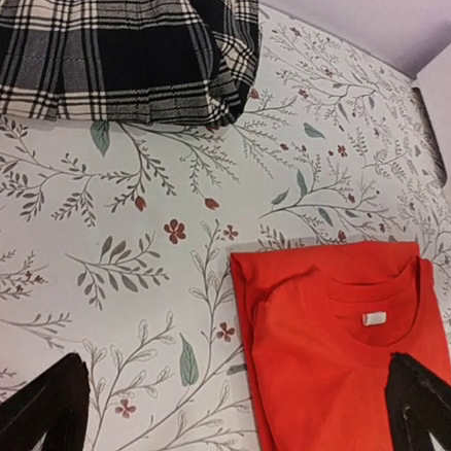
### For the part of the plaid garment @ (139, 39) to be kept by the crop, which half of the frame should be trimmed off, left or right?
right

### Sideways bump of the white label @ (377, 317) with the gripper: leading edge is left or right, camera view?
right

